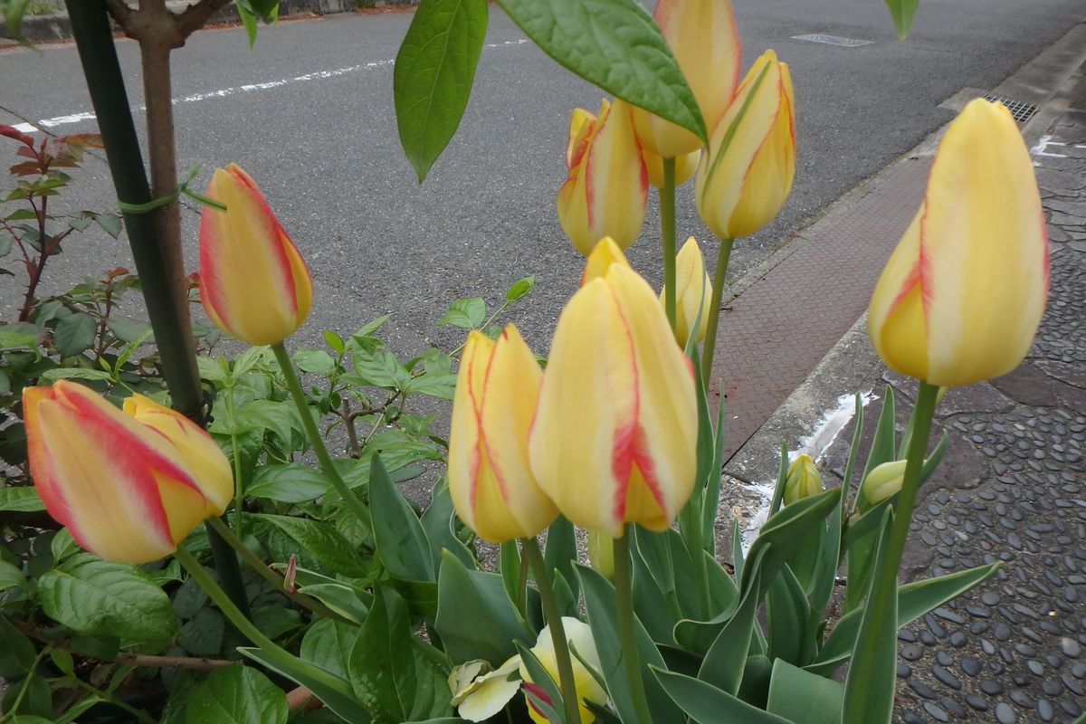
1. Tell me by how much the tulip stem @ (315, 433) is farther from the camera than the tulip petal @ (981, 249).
119 mm
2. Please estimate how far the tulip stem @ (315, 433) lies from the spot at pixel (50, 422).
102 mm
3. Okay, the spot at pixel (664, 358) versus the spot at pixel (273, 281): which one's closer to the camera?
the spot at pixel (664, 358)
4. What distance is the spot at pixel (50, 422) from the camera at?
325 mm
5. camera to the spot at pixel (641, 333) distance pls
283 mm
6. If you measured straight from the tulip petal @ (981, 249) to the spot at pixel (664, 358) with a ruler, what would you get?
80 mm
